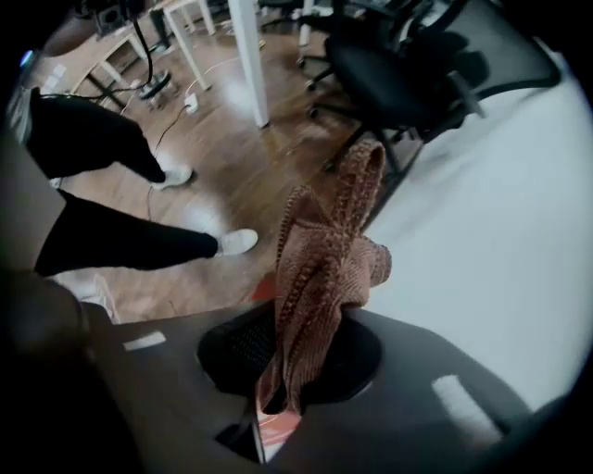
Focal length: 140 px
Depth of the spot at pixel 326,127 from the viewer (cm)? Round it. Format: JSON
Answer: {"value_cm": 64}
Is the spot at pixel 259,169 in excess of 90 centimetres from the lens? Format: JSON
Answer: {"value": false}
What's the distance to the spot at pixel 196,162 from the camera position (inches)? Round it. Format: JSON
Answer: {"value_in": 24}
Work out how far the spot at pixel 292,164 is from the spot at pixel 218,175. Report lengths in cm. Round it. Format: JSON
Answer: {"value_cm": 38}
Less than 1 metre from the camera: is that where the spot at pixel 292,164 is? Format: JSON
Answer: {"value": true}
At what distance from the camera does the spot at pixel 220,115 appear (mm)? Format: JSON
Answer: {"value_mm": 599}
